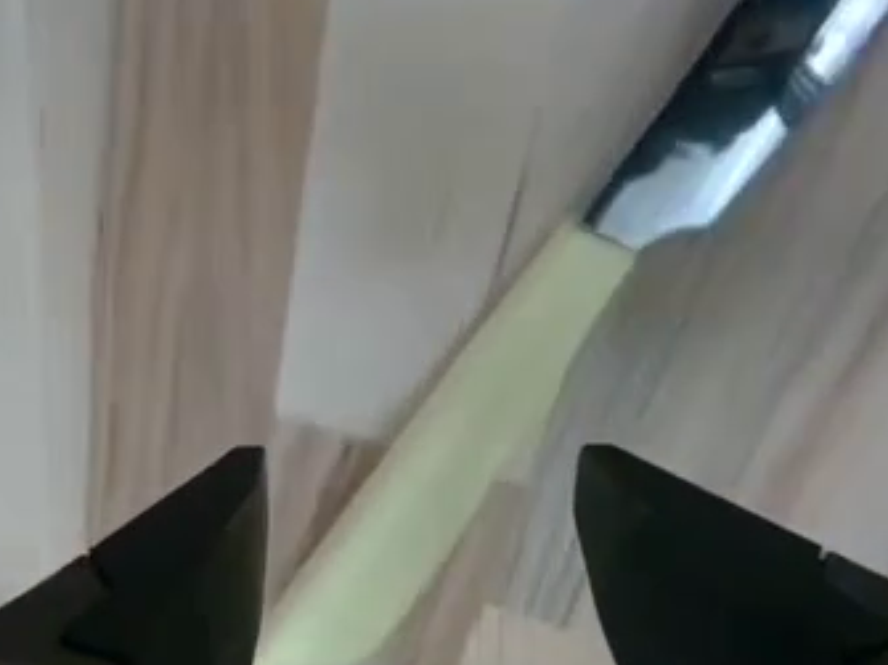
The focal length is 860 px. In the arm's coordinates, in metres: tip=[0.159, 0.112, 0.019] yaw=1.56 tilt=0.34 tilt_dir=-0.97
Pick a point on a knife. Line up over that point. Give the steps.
Knife: pixel (552, 356)
Where the gripper would land: (462, 368)
Offset right in the image ~ 0.014 m
Offset up in the image ~ 0.004 m
Image right, in the arm's axes = (cos(yaw), sin(yaw)) = (cos(1.56), sin(1.56)) = (0.011, 1.000)
Image up, in the arm's axes = (-sin(yaw), cos(yaw)) = (-1.000, 0.011)
Move = offset right * image right + offset up * image up = 0.014 * (0.011, 1.000) + 0.004 * (-1.000, 0.011) = (-0.004, 0.014) m
Goal = tip + move = (0.159, 0.112) + (-0.004, 0.014) = (0.155, 0.126) m
Length of the move = sqrt((-0.004)**2 + 0.014**2) = 0.015 m
Already lined up (within 0.02 m)? 0.015 < 0.02, so yes
